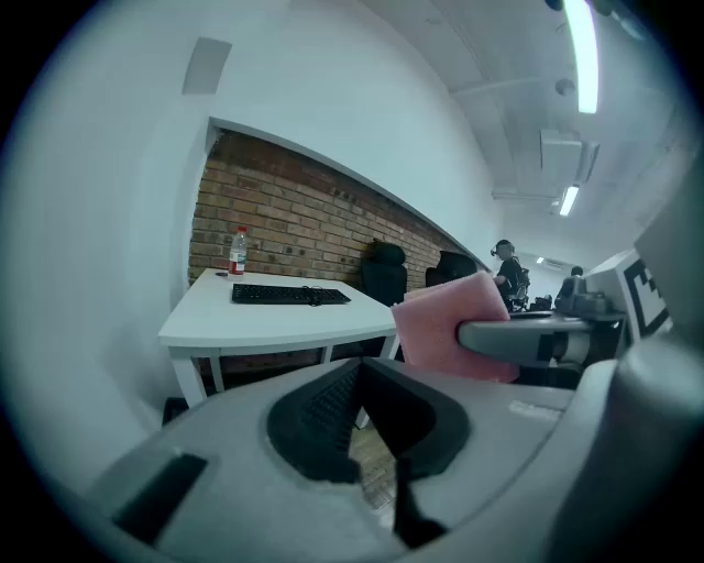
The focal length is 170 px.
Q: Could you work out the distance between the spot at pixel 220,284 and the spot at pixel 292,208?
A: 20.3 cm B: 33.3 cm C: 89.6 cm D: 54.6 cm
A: D
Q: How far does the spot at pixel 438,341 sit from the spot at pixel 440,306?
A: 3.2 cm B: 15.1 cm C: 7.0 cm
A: A
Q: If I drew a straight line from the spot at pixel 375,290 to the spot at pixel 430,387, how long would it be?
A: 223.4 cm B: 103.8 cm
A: B
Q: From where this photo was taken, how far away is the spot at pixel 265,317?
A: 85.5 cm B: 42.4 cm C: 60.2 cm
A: B
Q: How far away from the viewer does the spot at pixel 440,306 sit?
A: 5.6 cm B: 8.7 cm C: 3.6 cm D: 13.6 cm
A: D
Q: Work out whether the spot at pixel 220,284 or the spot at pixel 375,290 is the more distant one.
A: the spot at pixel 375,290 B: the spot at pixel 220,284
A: A
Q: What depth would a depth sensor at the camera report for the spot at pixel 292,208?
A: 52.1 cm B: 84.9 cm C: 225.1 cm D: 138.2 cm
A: B
